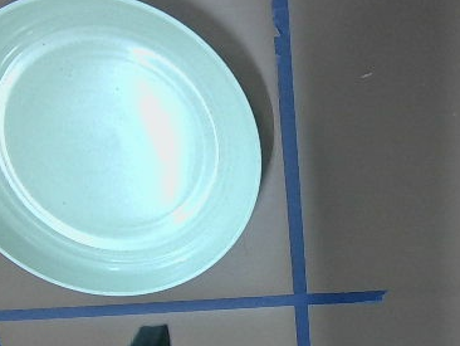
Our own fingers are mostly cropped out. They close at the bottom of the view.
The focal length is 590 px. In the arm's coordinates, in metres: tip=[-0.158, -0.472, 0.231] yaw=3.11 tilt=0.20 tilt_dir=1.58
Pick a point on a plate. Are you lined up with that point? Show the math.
Plate: pixel (99, 146)
Spot straight below the gripper: (325, 111)
Gap right in the picture ≈ -0.145 m
Gap up in the picture ≈ -0.020 m
Picture right, in the arm's axes = (cos(yaw), sin(yaw)) = (cos(3.11), sin(3.11)) = (-1.000, 0.032)
Picture up, in the arm's axes = (-sin(yaw), cos(yaw)) = (-0.032, -1.000)
Move = gap right × picture right + gap up × picture up = -0.145 × (-1.000, 0.032) + (-0.020) × (-0.032, -1.000) = (0.146, 0.015) m
Target = tip + move = (-0.158, -0.472) + (0.146, 0.015) = (-0.012, -0.457) m
Distance to move = √(0.146² + 0.015²) = 0.147 m
Lined up (within 0.02 m)? 0.147 ≥ 0.02, so no
